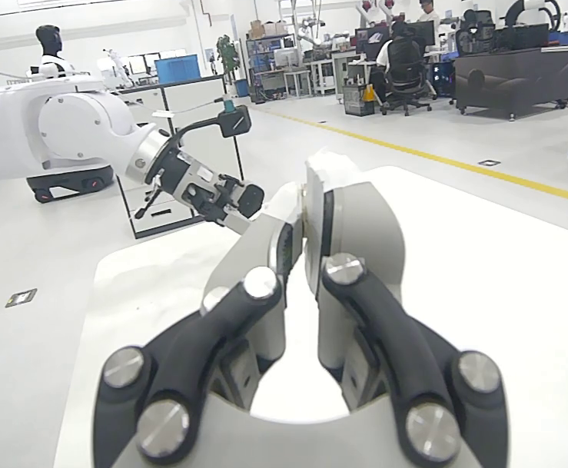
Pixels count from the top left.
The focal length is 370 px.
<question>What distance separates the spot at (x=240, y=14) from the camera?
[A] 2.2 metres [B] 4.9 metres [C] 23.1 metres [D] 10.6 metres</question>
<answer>B</answer>
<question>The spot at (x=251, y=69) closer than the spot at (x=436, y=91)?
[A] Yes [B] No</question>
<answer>B</answer>
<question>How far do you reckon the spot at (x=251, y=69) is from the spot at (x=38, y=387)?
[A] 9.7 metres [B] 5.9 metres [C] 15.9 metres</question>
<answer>B</answer>
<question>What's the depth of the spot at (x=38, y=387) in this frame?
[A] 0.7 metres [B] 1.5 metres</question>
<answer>B</answer>
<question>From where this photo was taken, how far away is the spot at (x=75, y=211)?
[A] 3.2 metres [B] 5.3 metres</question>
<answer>A</answer>
